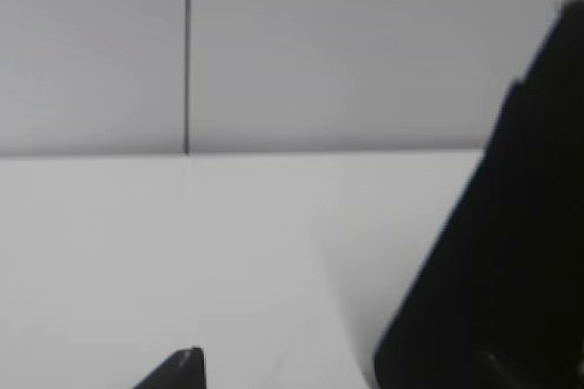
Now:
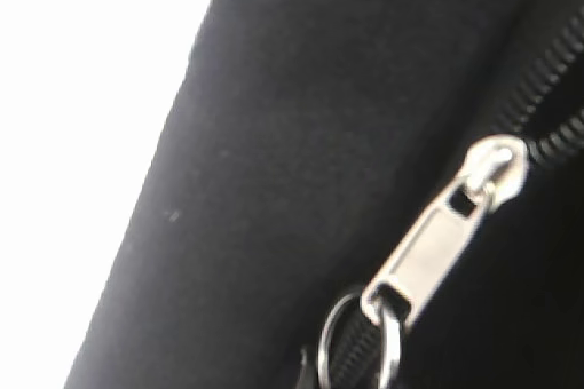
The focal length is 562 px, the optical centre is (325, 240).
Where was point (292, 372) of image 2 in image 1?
on the gripper
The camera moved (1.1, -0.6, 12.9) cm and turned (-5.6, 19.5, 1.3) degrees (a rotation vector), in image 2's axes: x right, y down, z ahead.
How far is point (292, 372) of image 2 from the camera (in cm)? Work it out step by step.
Match in image 1: it moves with the camera, so can't triangulate
Depth by eye: about 10.3 cm
